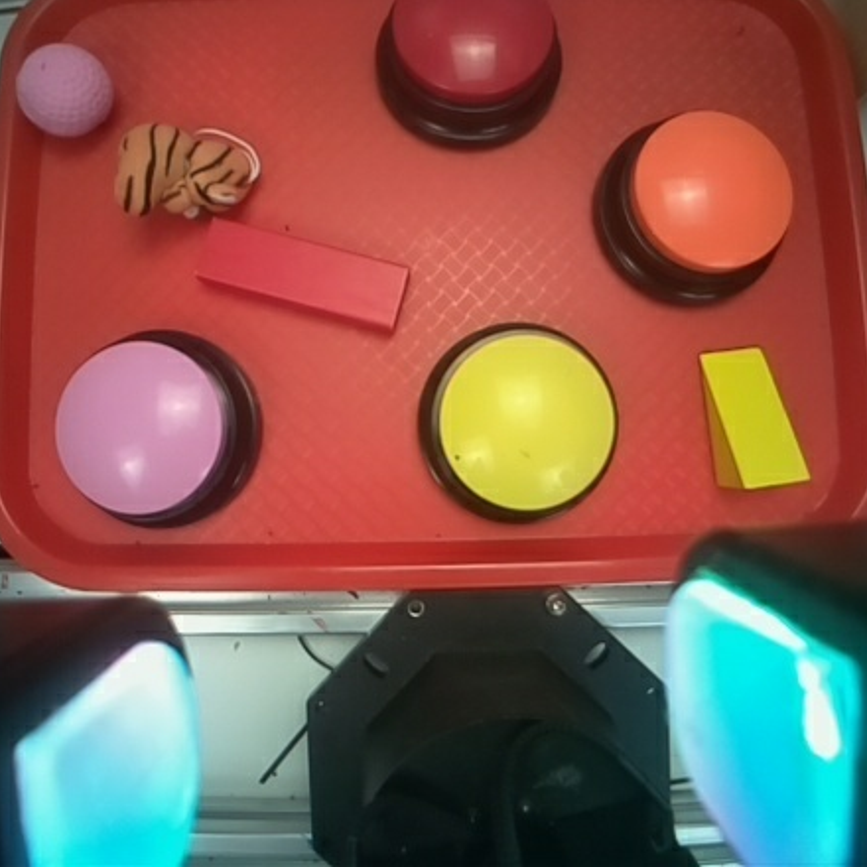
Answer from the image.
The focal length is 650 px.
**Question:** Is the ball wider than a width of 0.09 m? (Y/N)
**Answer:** N

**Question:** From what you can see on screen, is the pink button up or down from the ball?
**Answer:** down

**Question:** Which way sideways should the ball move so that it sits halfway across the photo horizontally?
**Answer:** right

